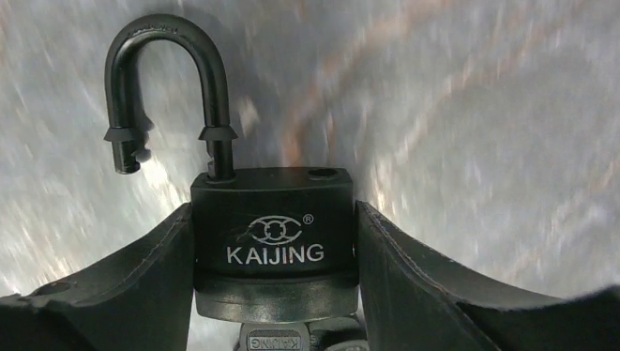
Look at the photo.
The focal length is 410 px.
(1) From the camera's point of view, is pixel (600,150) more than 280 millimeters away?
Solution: no
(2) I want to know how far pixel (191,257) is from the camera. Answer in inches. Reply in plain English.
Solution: The range from the camera to pixel (191,257) is 5.0 inches.
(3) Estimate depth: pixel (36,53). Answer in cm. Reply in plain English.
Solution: From the viewpoint of this photo, pixel (36,53) is 12.8 centimeters away.
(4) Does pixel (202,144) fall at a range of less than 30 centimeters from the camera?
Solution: yes
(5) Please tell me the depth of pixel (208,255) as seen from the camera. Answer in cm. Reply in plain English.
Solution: Relative to the camera, pixel (208,255) sits at a depth of 13.3 centimeters.
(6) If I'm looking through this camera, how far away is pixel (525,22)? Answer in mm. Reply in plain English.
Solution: Along the camera's viewing axis, pixel (525,22) is 137 millimeters out.
